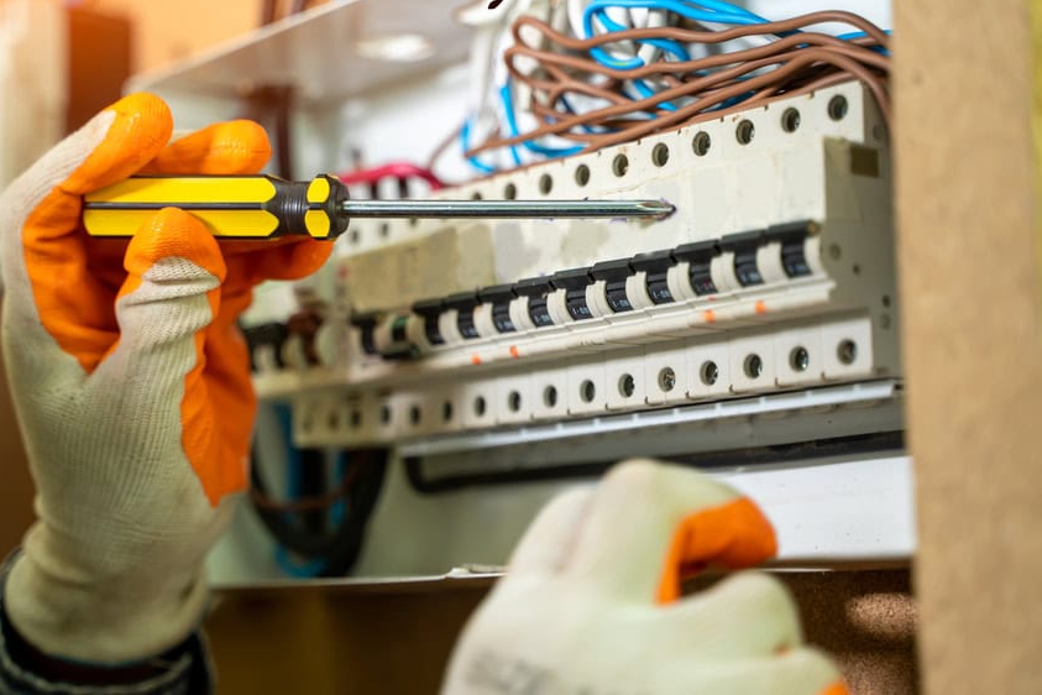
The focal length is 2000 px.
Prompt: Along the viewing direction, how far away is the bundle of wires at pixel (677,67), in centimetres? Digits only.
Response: 70.4

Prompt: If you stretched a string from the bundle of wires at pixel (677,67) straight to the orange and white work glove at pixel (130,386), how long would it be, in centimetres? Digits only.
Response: 22.7

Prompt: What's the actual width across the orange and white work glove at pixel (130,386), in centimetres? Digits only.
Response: 9.1

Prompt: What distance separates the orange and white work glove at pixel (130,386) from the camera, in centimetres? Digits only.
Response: 72.5

